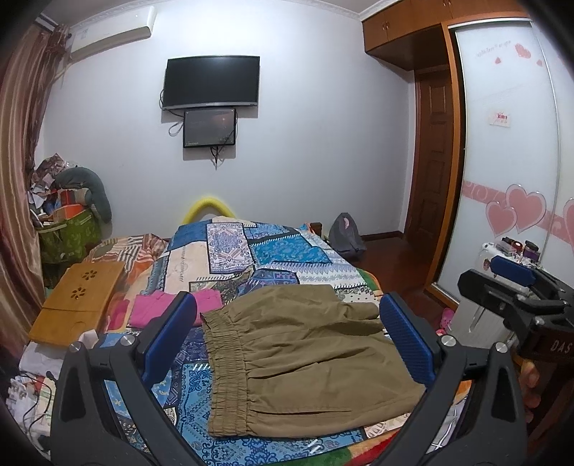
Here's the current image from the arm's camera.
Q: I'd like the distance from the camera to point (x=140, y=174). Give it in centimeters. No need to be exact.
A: about 143 cm
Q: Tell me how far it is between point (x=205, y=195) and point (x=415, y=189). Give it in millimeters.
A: about 2161 mm
